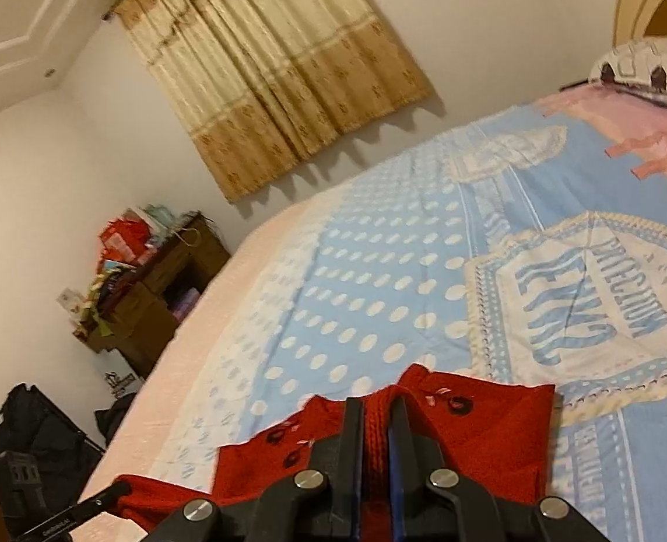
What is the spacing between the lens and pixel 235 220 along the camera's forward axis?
266.0 centimetres

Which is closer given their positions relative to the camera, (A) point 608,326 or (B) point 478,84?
(A) point 608,326

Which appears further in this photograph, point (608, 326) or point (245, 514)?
point (608, 326)

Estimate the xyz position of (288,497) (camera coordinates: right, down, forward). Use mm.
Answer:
(-12, 51, 69)

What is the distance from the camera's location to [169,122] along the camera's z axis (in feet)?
7.554

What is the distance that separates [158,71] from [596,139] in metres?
2.583

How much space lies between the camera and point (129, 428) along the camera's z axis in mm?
743

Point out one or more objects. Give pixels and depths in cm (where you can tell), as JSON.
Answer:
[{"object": "sweater", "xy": [500, 439], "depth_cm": 25.2}, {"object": "cluttered wooden cabinet", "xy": [155, 287], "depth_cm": 206.8}, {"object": "black bag", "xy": [39, 427]}]

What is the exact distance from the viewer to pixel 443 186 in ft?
2.611

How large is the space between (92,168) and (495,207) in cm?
307.3

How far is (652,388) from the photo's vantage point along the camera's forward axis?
0.656 feet

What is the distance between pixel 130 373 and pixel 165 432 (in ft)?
5.571

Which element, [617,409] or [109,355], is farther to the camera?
[109,355]

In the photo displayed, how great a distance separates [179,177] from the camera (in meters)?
2.543

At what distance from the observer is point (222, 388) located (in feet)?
2.100

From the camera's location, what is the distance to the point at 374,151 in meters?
2.153

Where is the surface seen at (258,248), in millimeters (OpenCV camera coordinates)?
(-274, -86, 1295)

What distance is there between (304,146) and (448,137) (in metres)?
1.188
